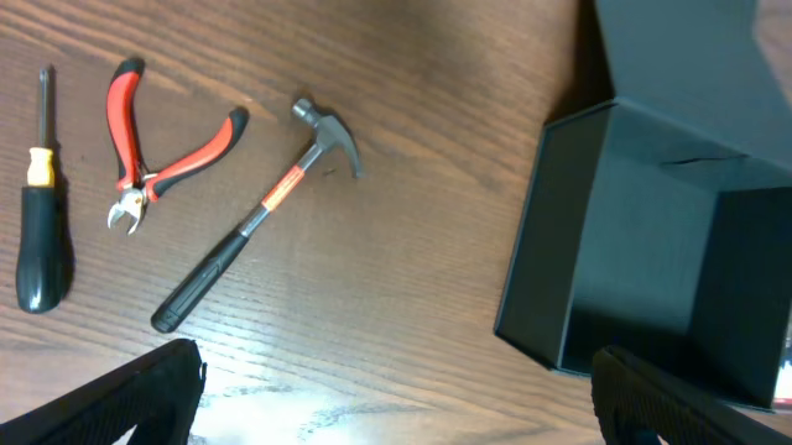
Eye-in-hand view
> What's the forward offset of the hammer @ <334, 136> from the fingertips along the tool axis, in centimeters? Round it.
approx. 21 centimeters
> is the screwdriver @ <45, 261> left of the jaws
yes
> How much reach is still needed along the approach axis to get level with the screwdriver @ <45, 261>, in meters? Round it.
approx. 0.13 meters
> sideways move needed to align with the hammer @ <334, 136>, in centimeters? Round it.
left 4 centimeters
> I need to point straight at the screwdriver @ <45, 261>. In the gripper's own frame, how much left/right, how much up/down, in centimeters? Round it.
left 21 centimeters and down 5 centimeters
